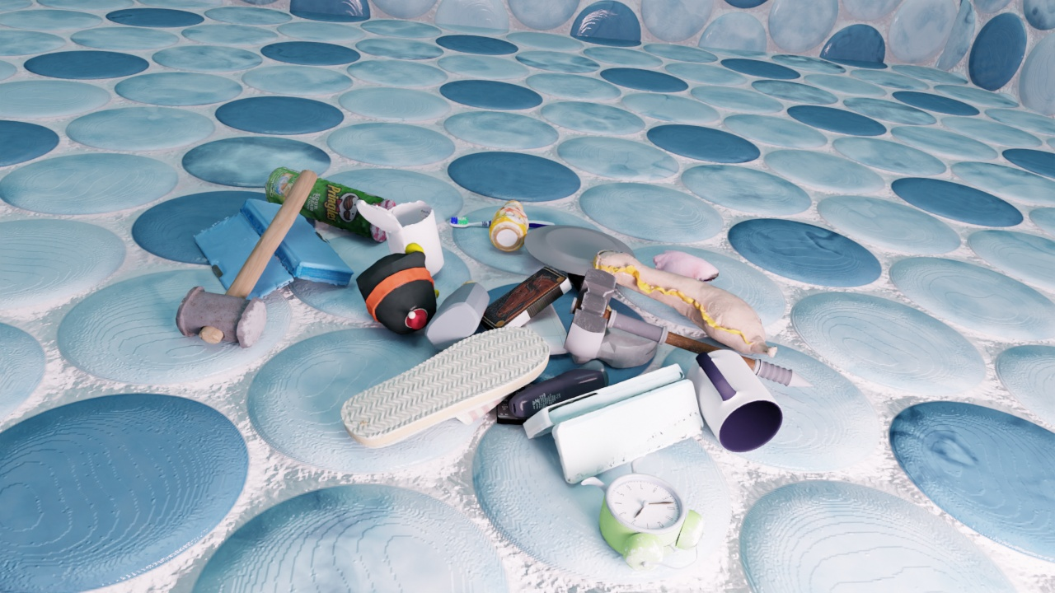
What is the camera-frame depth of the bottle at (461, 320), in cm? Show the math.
Opposite edges: (429, 340), (487, 292)
True size across the view ~ 10.0 cm
Size in pixels = sqrt((487 - 429)**2 + (340 - 292)**2) = 75 px
Focal length ~ 760 px
Distance from the camera = focal length * true size / size in pixels = 760 * 10.0 / 75 = 101.3 cm
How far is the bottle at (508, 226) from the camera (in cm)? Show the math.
Opposite edges: (508, 200), (508, 252)
True size across the view ~ 8.6 cm
Size in pixels = 252 - 200 = 52 px
Distance from the camera = focal length * true size / size in pixels = 760 * 8.6 / 52 = 125.7 cm
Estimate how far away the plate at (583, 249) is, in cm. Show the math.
Opposite edges: (527, 233), (633, 254)
True size across the view ~ 17.0 cm
Size in pixels = sqrt((633 - 527)**2 + (254 - 233)**2) = 108 px
Distance from the camera = focal length * true size / size in pixels = 760 * 17.0 / 108 = 119.6 cm
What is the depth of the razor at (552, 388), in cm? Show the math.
Opposite edges: (497, 417), (604, 369)
True size across the view ~ 13.8 cm
Size in pixels = sqrt((604 - 497)**2 + (417 - 369)**2) = 117 px
Distance from the camera = focal length * true size / size in pixels = 760 * 13.8 / 117 = 89.6 cm
